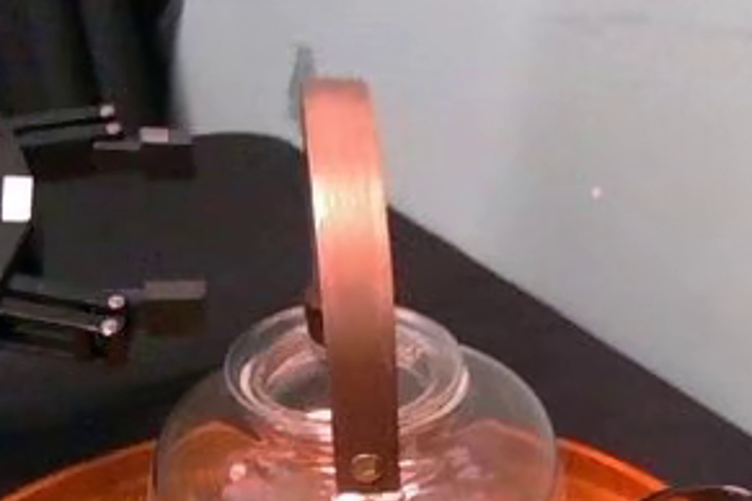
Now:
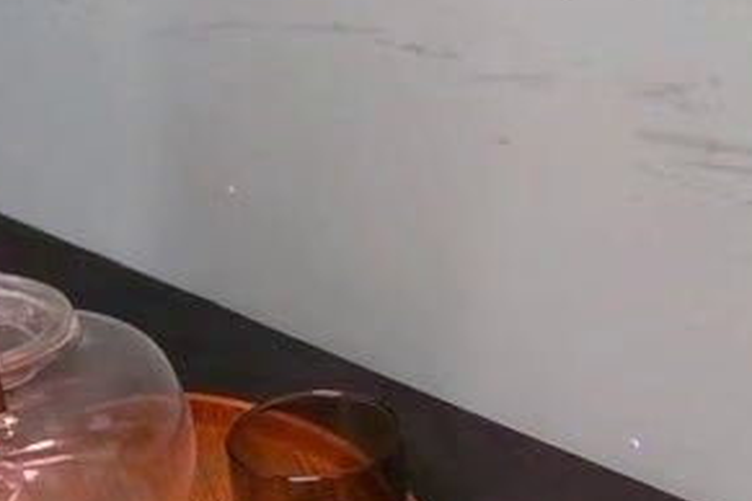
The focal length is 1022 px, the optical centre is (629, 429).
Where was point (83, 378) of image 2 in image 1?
[467, 438]
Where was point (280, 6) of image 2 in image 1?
[696, 6]
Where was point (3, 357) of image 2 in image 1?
[395, 416]
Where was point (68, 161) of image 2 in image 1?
[427, 139]
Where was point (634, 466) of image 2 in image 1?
out of view
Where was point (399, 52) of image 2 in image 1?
out of view
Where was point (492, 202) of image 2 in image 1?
out of view
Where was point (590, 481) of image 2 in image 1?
out of view
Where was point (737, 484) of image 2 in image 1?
out of view
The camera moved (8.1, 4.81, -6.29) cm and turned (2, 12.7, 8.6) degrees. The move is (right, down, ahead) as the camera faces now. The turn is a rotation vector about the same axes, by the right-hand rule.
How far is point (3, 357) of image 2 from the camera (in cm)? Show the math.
Match in image 1: (395, 416)
Lens distortion: small
Without the rotation = (395, 416) rotated by (-2, -12.7, -8.6) degrees = (144, 508)
Shift in y = 508 - 357 = 151 px
Pixels from centre = 508 - 429 = 79 px
Depth = (focal length · move down - pixels from centre · move ahead) / shift = (1022 · 4.81 - 79 · (-6.29)) / 151 = (4915.82 - (-496.91)) / 151 = 5412.73 / 151 = 35.8 cm
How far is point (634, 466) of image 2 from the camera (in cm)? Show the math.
Match in image 1: out of view, so can't triangulate
Estimated depth ≈ 50.2 cm
